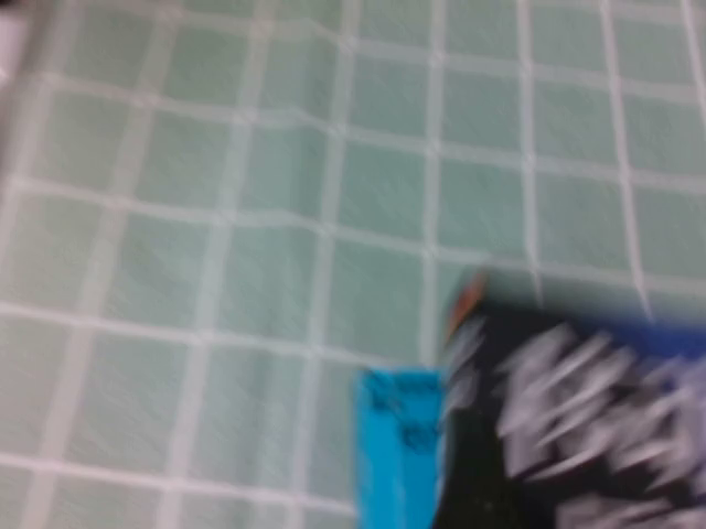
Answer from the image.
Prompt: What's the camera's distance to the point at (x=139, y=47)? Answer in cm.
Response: 29.7 centimetres

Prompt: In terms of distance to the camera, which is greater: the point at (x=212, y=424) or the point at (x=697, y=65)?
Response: the point at (x=697, y=65)

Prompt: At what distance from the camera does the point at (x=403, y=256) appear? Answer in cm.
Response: 25.0 centimetres

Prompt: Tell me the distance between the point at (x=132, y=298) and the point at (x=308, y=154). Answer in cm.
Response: 9.0 centimetres

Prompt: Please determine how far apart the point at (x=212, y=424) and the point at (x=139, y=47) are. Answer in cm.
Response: 17.6 centimetres

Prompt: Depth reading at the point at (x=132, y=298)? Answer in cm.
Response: 23.8 centimetres

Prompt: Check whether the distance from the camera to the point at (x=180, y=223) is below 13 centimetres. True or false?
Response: false

